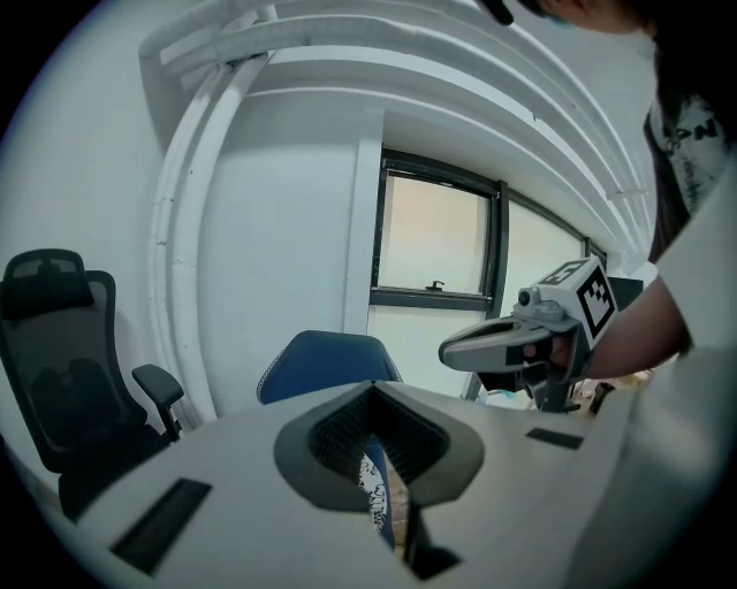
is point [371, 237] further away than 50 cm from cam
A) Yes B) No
A

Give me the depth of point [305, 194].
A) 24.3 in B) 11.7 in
A

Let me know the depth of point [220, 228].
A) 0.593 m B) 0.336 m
A

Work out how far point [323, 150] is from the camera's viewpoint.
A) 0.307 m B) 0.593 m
B

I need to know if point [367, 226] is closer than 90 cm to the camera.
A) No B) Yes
B

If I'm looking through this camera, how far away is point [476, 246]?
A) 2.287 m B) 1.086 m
B

